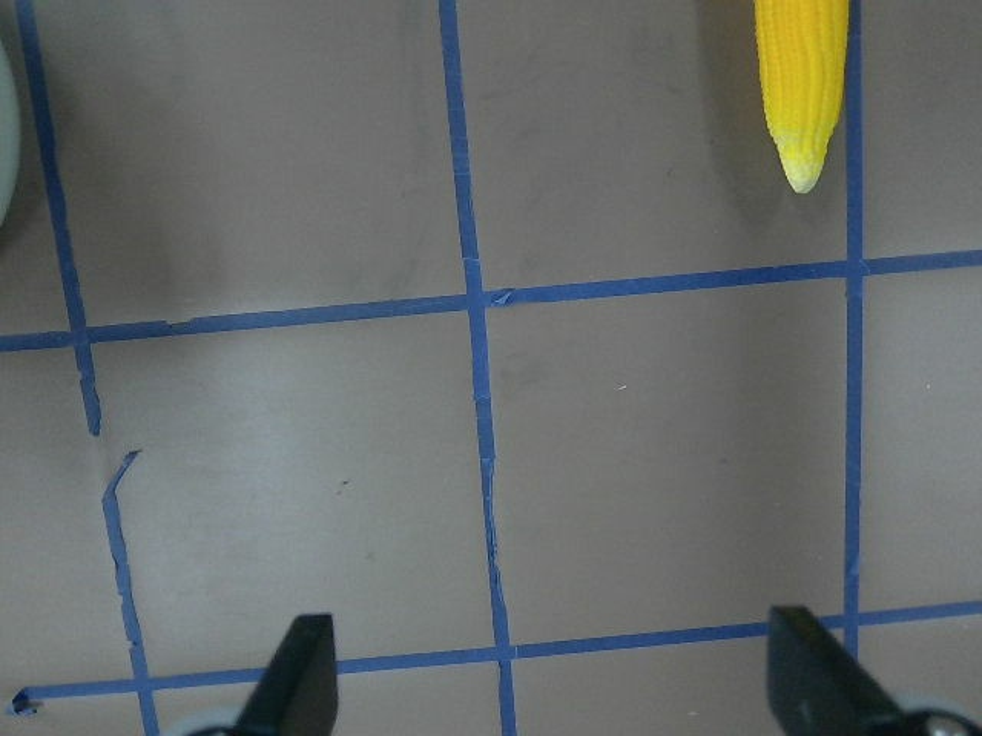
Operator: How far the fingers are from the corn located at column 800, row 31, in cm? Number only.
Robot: 35.9
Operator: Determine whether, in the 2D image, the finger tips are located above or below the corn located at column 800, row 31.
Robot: below
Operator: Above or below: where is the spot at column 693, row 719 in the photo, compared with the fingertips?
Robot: below
